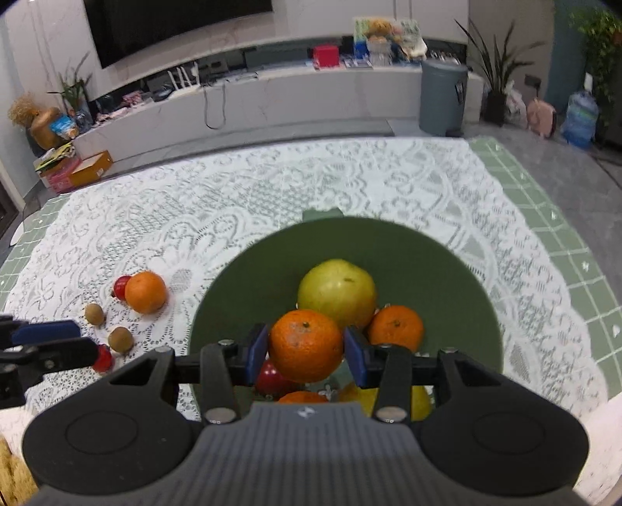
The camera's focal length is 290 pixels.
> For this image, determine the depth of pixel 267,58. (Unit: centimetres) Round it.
about 151 cm
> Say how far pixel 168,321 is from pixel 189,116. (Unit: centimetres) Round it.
about 164 cm
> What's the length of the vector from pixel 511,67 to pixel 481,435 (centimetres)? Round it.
about 204 cm
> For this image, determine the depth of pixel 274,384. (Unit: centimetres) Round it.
about 20 cm
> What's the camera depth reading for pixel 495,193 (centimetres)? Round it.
about 36 cm
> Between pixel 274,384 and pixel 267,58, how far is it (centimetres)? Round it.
about 192 cm
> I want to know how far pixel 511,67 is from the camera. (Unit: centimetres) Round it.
about 114 cm
